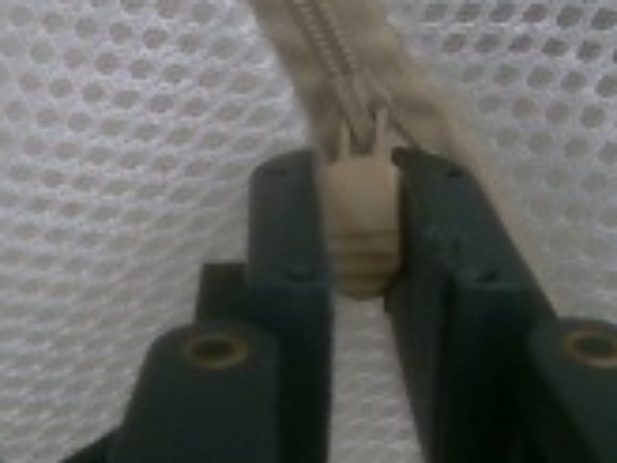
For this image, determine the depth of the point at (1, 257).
Approximately 10.7 cm.
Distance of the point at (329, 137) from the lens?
Roughly 9.9 cm.
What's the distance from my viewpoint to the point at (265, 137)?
I'd estimate 10.0 cm.
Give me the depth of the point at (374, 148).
Roughly 9.8 cm from the viewpoint.
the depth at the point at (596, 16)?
Approximately 9.8 cm.
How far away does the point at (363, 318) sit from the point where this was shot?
That's 10.5 cm.
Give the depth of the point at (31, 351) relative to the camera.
It's about 11.3 cm away.
